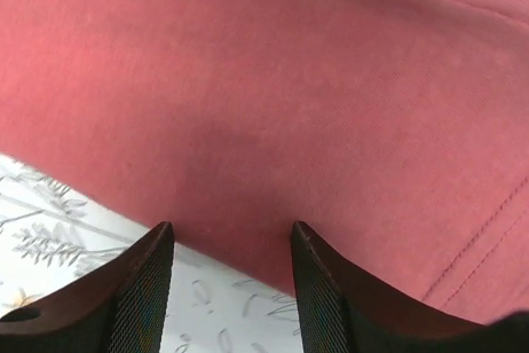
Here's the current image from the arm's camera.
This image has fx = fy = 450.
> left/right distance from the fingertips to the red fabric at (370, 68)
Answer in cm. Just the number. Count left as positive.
-4
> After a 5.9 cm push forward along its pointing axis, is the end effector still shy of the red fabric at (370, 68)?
No.
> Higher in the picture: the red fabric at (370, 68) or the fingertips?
The red fabric at (370, 68).
